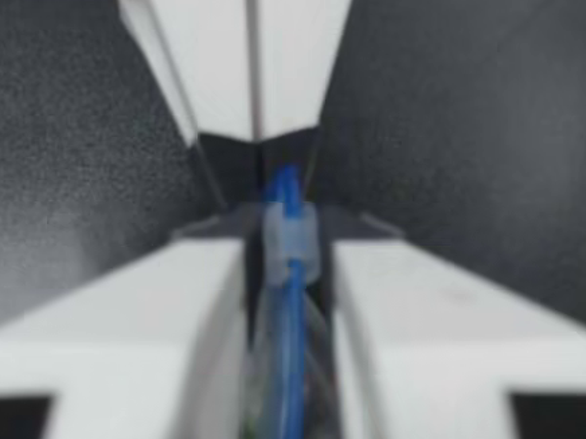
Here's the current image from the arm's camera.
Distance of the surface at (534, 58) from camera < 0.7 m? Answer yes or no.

yes

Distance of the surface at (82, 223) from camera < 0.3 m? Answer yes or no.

no

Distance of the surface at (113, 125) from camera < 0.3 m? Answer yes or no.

no

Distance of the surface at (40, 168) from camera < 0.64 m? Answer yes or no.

yes

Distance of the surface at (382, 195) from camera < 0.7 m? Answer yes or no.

yes

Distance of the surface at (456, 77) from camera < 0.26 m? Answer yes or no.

no

